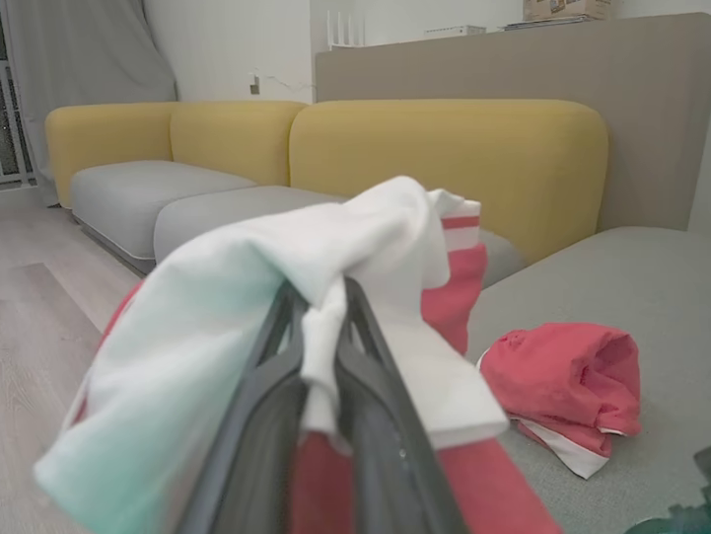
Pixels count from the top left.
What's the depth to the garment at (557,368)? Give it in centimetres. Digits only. 48.6
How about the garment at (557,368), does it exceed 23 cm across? no
